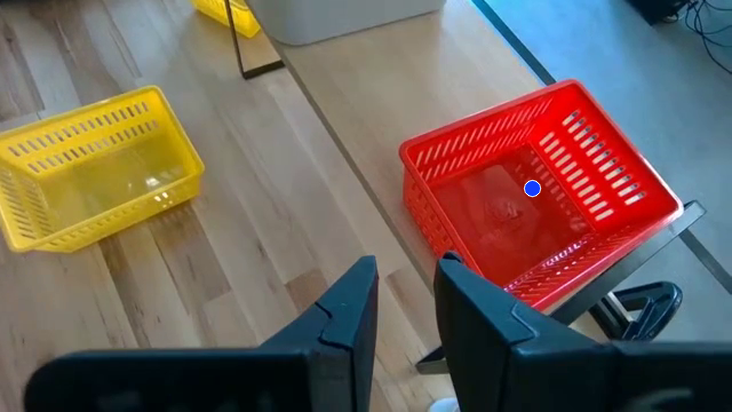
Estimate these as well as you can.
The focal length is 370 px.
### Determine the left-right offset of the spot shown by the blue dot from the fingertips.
11.5 centimetres right

